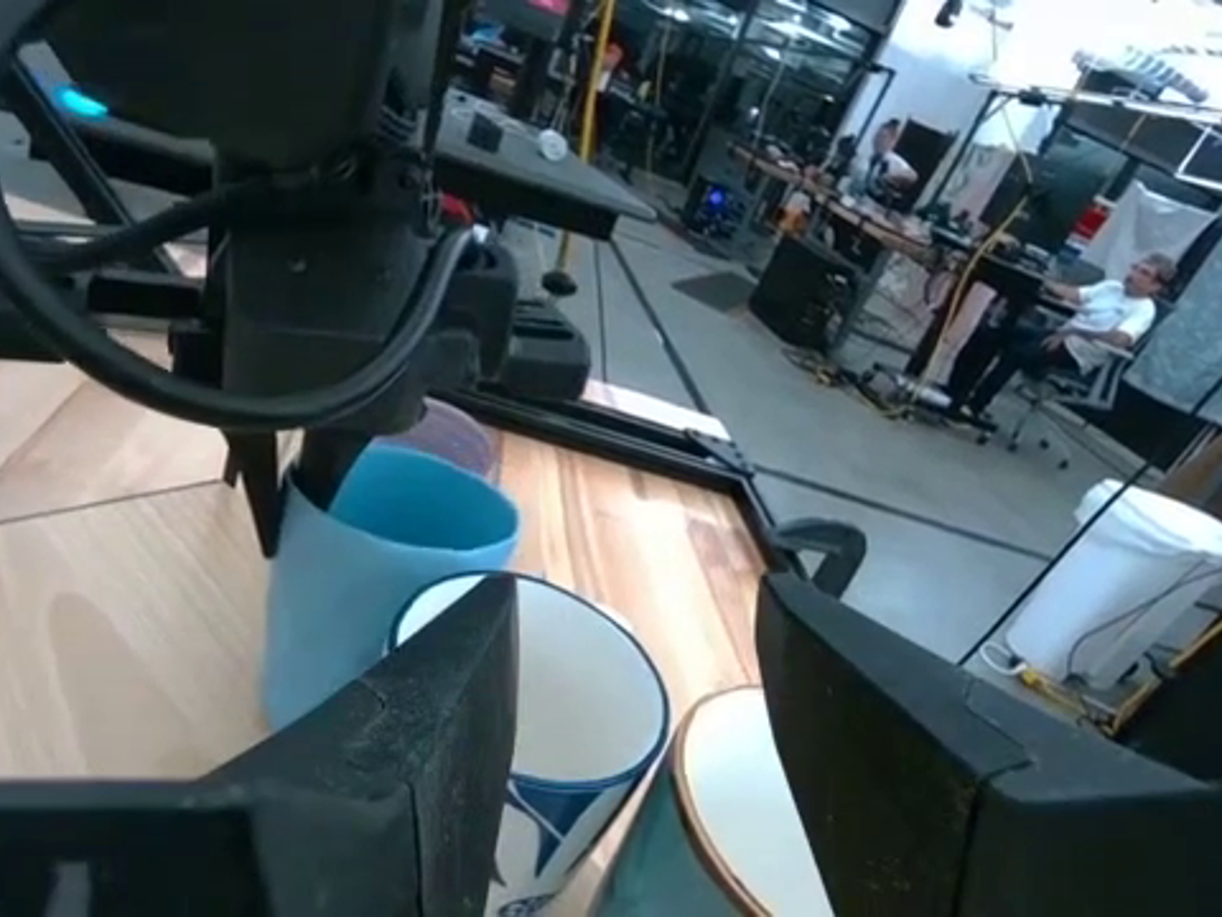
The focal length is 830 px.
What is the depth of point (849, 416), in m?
4.203
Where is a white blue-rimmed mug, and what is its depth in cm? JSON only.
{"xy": [594, 714], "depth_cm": 24.4}
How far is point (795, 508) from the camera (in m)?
2.994
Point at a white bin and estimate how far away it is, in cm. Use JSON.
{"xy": [1162, 551], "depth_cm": 229.8}
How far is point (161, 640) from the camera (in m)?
0.342
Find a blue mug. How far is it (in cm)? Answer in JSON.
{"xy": [418, 526], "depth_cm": 34.1}
